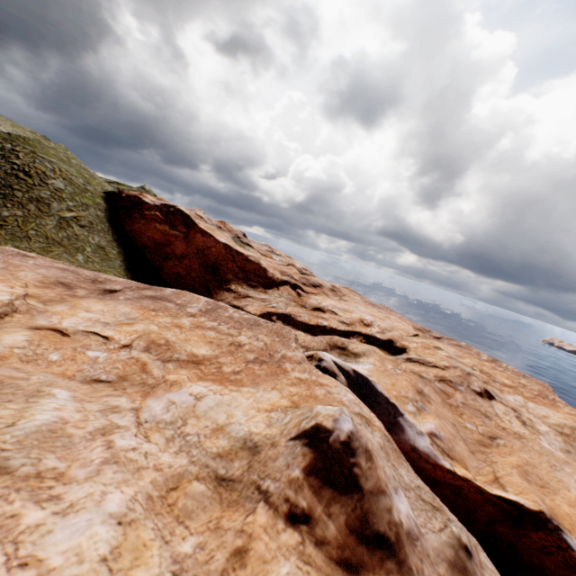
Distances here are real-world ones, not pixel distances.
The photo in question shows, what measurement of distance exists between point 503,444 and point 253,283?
29789mm

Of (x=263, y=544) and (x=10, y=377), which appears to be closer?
(x=263, y=544)

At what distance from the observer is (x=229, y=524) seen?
9023mm

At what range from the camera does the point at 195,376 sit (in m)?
15.5

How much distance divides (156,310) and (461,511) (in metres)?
22.8

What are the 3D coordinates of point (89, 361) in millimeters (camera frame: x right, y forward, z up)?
(-9986, 14492, -3691)

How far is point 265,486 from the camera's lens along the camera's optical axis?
10156 millimetres

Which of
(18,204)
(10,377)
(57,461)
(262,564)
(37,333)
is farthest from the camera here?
(18,204)

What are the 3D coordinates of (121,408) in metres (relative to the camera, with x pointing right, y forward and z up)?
(-7.01, 12.09, -5.04)

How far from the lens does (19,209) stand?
87.3 ft

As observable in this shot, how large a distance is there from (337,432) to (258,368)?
7286 millimetres

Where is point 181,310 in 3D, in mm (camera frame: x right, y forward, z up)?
(-7846, 21188, -1622)

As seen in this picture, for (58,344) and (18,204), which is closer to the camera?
(58,344)

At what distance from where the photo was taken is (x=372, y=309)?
1889 inches

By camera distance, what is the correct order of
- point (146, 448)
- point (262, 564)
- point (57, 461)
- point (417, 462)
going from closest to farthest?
1. point (262, 564)
2. point (57, 461)
3. point (146, 448)
4. point (417, 462)

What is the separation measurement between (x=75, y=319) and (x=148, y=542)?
1395 centimetres

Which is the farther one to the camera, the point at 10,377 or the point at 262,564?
the point at 10,377

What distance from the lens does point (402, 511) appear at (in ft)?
34.4

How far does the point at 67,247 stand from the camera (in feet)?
90.5

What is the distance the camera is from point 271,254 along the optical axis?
190ft

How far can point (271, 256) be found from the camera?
2260 inches

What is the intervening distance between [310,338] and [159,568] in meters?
18.3

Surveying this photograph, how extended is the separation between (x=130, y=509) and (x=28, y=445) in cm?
380
